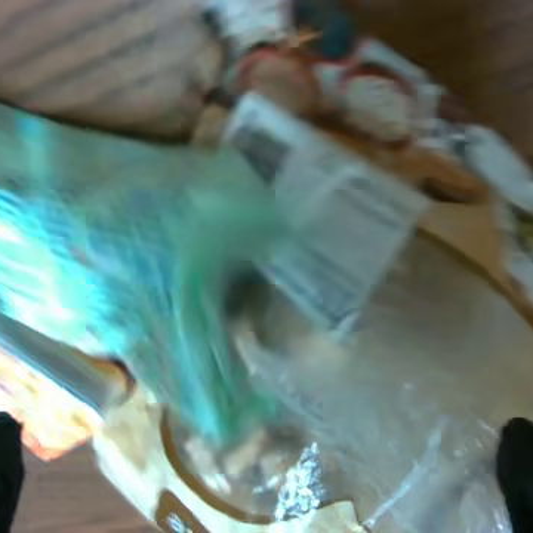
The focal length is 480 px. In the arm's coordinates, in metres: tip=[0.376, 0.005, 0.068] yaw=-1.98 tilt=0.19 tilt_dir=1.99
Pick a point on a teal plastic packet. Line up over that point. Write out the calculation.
Teal plastic packet: at (99, 267)
Where the gripper would land: (301, 252)
Error right in the picture: about -0.054 m
Error up in the picture: about 0.007 m (measured in the arm's xy plane; from this camera angle, the point appears below the landing spot)
Picture right, in the arm's axes = (cos(yaw), sin(yaw)) = (cos(-1.98), sin(-1.98)) = (-0.398, -0.917)
Picture up, in the arm's axes = (-sin(yaw), cos(yaw)) = (0.917, -0.398)
Move = error right * picture right + error up * picture up = -0.054 * (-0.398, -0.917) + 0.007 * (0.917, -0.398) = (0.028, 0.047) m
Goal = tip + move = (0.376, 0.005) + (0.028, 0.047) = (0.404, 0.052) m
Length of the move = sqrt(0.028^2 + 0.047^2) = 0.055 m
Lined up before moving (within 0.02 m)? 0.055 >= 0.02, so no
